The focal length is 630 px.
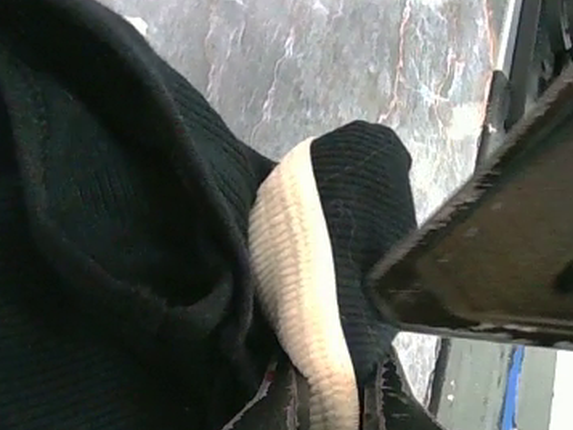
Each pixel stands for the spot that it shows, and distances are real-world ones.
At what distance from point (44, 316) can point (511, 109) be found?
0.811ft

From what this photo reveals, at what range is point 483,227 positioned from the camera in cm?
10.5

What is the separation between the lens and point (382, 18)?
21.4 centimetres

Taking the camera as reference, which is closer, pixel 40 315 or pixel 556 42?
pixel 40 315

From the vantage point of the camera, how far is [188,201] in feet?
0.388

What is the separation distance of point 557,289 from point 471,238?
17 mm

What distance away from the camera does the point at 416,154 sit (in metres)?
0.224

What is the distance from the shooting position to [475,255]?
0.105m

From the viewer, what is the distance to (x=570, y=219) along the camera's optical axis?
0.316ft

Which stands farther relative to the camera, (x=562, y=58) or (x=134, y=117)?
(x=562, y=58)

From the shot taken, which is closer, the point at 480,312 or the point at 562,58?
the point at 480,312

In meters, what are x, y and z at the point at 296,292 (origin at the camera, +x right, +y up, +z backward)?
(0.002, -0.015, -0.118)

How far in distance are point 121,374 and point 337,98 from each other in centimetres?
10.7

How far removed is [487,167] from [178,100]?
0.059 meters

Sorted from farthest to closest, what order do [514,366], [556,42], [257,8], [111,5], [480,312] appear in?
[556,42], [514,366], [257,8], [111,5], [480,312]

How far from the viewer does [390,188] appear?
0.131 metres

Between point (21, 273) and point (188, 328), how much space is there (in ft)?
0.093

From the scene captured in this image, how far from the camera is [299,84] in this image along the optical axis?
6.92 inches

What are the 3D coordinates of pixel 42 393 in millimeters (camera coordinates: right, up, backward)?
(-41, -30, -106)

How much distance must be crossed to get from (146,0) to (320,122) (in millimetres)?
60

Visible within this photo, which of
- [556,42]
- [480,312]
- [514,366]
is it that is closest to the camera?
[480,312]

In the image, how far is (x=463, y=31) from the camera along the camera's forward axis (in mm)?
266

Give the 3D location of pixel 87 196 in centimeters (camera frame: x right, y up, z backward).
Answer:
(-3.4, 0.3, -11.2)
